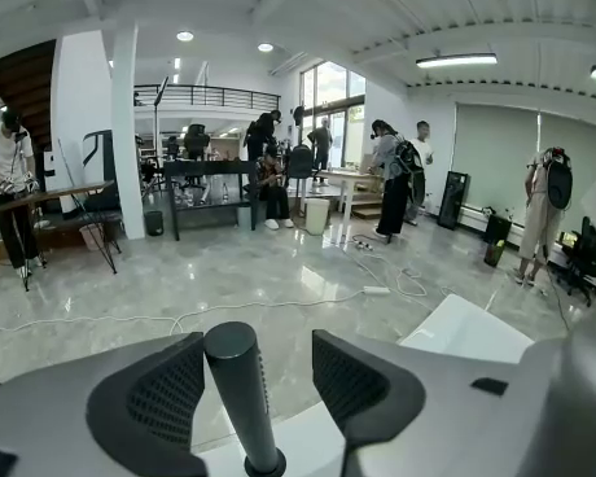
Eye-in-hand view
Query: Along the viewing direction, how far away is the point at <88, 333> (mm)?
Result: around 659 mm
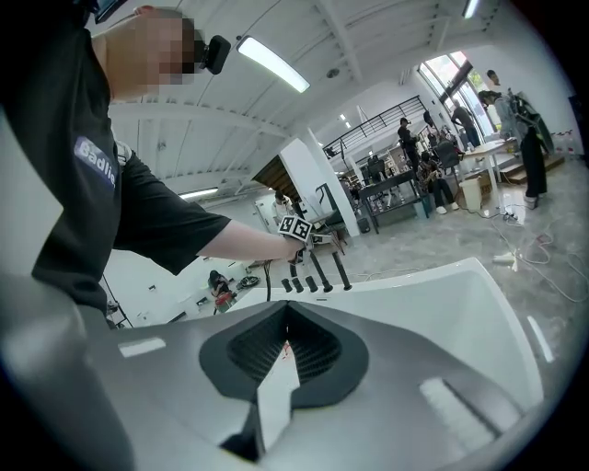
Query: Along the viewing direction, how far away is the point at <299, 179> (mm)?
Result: around 3490 mm
